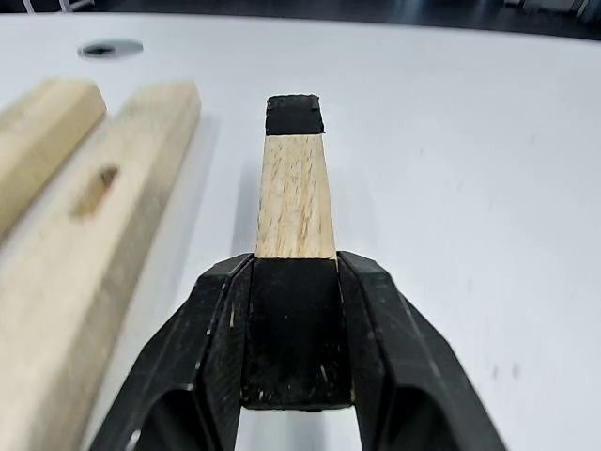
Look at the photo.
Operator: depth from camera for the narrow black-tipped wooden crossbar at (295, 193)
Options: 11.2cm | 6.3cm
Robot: 11.2cm
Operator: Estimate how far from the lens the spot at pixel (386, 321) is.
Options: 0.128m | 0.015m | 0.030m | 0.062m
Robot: 0.062m
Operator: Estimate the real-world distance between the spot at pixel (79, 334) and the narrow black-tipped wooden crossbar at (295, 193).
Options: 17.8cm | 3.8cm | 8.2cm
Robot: 8.2cm
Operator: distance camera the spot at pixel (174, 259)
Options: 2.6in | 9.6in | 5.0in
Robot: 5.0in
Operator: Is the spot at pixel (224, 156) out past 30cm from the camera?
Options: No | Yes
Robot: No
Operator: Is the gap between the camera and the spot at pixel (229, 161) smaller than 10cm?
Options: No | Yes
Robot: No
